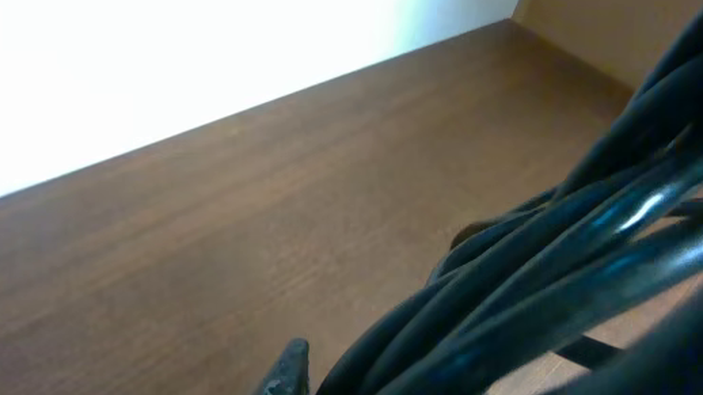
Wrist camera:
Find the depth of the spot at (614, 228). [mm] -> 68 mm
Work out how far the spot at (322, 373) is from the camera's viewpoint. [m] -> 0.355 m
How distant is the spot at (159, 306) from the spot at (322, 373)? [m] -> 0.150 m
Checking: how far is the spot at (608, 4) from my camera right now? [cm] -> 75.8 cm
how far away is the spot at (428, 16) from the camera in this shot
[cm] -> 70.1 cm
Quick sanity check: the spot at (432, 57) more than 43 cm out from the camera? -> yes
